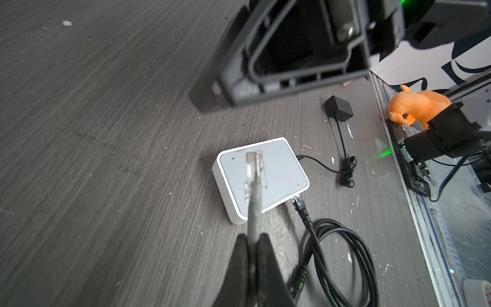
Which side of the image centre has room free of the black power lead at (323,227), left or right?
Left.
If the centre marker had to be moved to sit on the black power lead, should the marker go left or right?
Right.
To bring the camera into contact with one of the black power lead or the plug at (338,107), which needs more travel?
The plug.
In 'the black power lead is ___ the camera than the plug', which phrase, closer to or farther from, would make the sentence wrong?
Farther from.
